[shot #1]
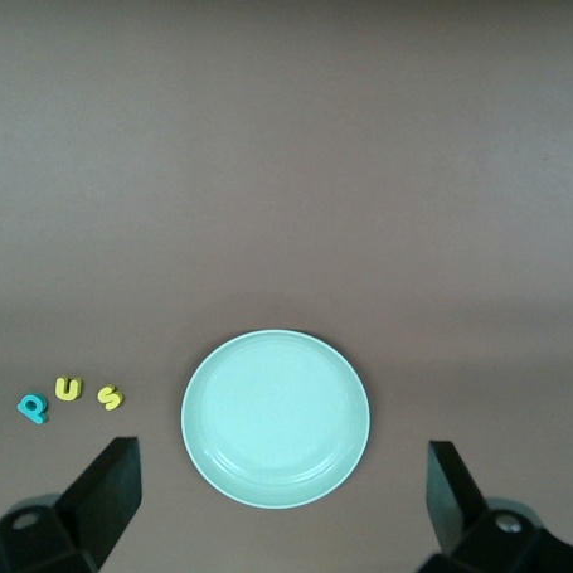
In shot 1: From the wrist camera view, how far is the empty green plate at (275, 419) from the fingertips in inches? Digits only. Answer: 15.1
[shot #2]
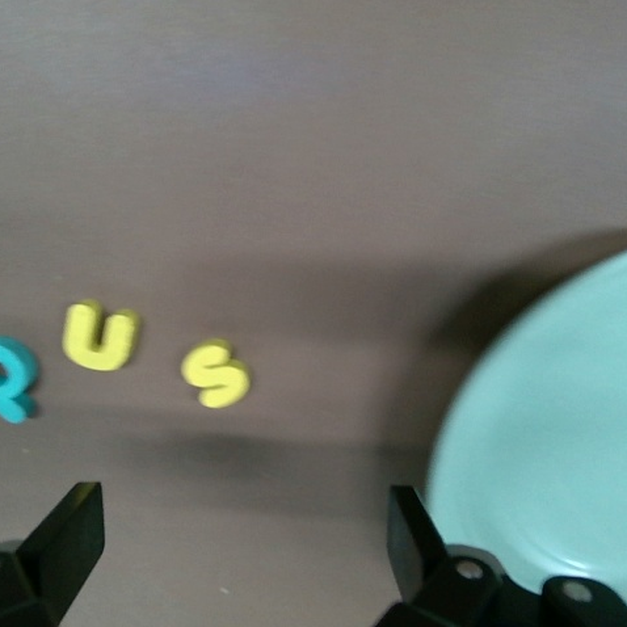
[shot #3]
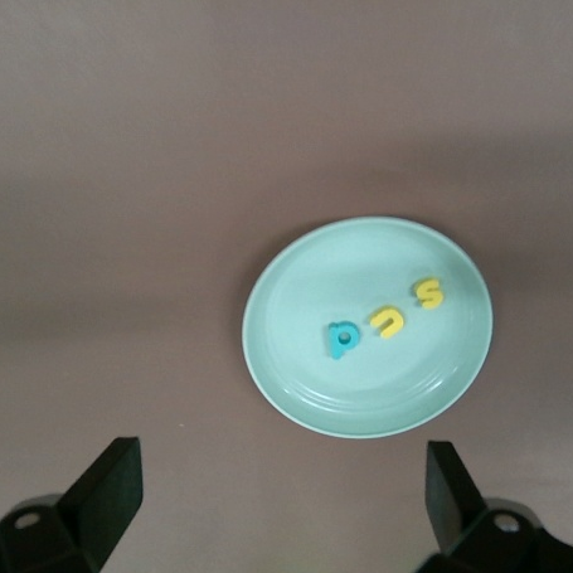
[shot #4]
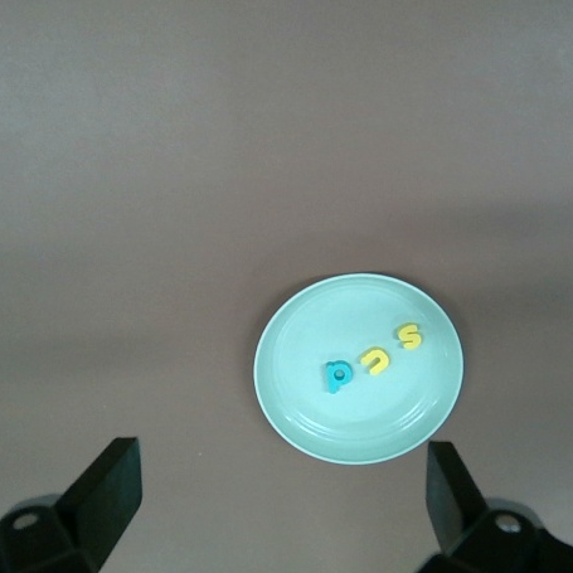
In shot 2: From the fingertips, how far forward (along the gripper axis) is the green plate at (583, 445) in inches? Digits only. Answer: 1.5
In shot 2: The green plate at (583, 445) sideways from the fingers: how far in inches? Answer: right by 5.2
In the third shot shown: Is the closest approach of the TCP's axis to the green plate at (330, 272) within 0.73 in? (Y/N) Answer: N
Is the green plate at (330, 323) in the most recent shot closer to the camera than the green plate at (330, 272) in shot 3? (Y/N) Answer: N
